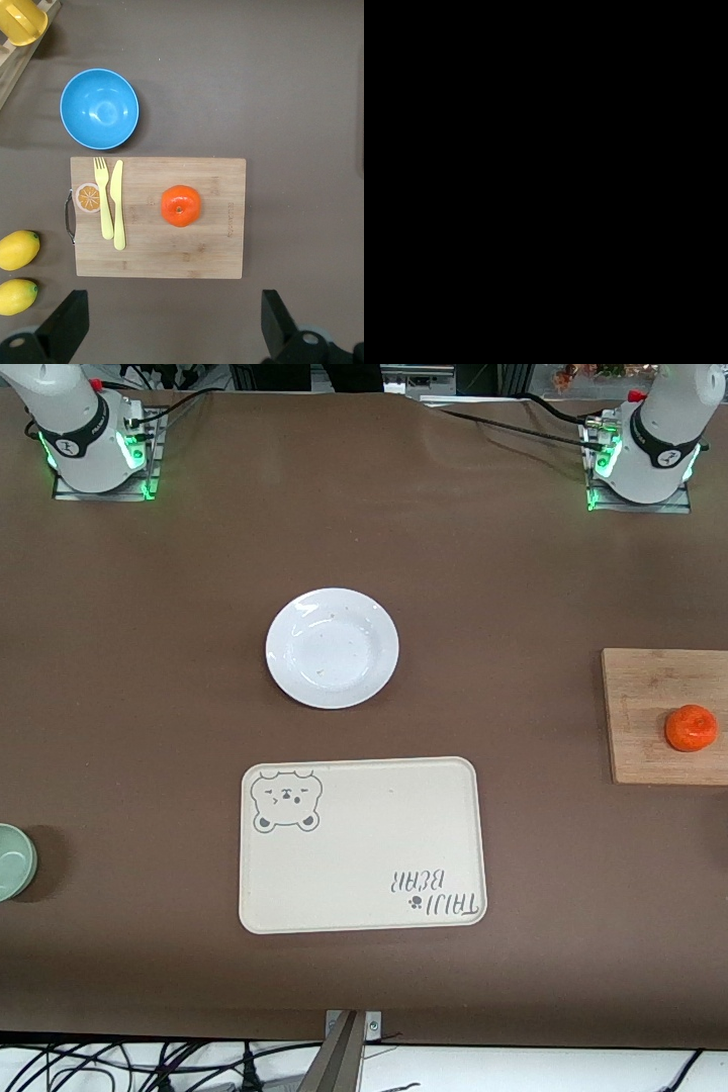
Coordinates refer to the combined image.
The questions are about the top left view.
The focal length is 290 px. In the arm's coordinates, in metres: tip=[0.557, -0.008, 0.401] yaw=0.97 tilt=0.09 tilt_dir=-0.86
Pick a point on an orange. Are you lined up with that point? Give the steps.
Orange: pixel (180, 206)
Going straight down, the gripper lands at: (193, 181)
Error right in the picture ~ -0.021 m
Error up in the picture ~ -0.031 m
Picture right, in the arm's axes = (cos(yaw), sin(yaw)) = (cos(0.97), sin(0.97)) = (0.565, 0.825)
Picture up, in the arm's axes = (-sin(yaw), cos(yaw)) = (-0.825, 0.565)
Move = error right * picture right + error up * picture up = -0.021 * (0.565, 0.825) + (-0.031) * (-0.825, 0.565) = (0.014, -0.035) m
Target = tip + move = (0.557, -0.008) + (0.014, -0.035) = (0.571, -0.043) m
Distance to move = sqrt(0.014**2 + (-0.035)**2) = 0.038 m
Lined up (within 0.02 m)? 0.038 >= 0.02, so no
